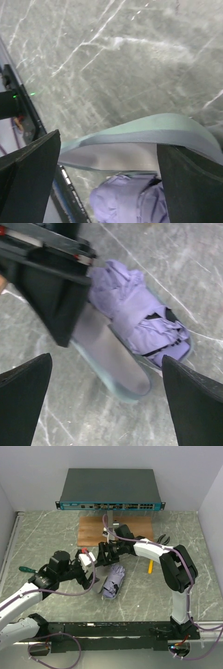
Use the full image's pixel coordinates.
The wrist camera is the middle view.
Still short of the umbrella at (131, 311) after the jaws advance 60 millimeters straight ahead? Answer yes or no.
yes

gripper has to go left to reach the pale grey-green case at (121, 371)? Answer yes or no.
no

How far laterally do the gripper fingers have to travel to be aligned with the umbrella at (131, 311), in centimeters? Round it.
3 centimeters right, approximately.

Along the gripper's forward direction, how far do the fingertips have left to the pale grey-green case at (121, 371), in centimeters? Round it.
Approx. 7 centimeters.

